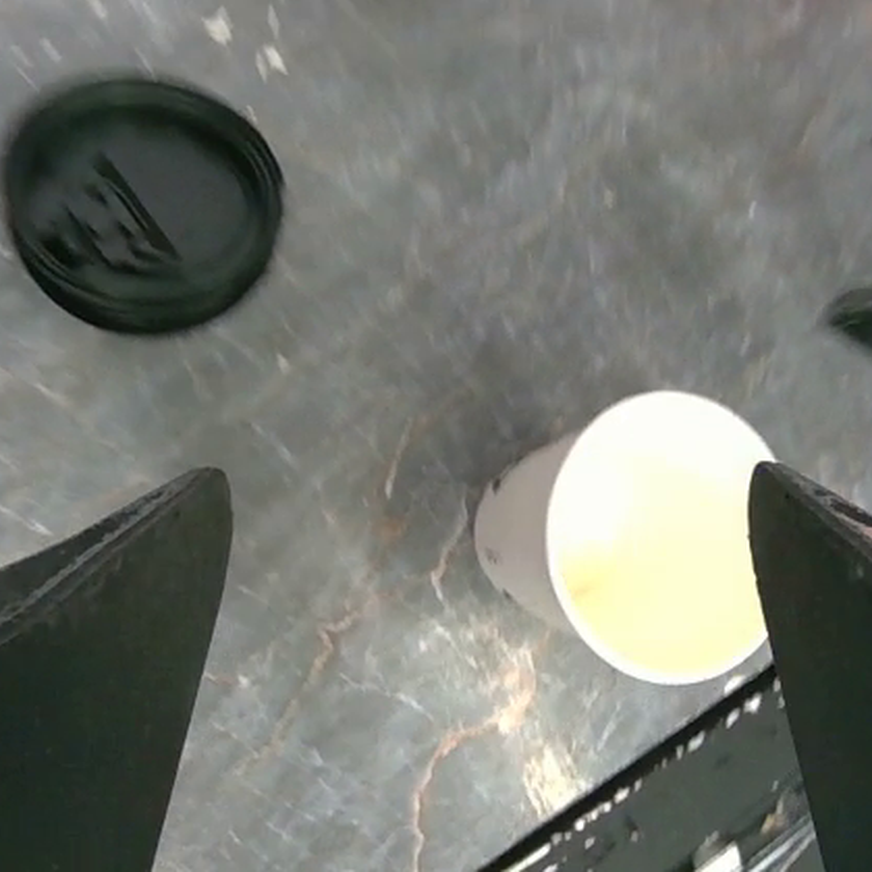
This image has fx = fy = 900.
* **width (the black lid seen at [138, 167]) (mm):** 91
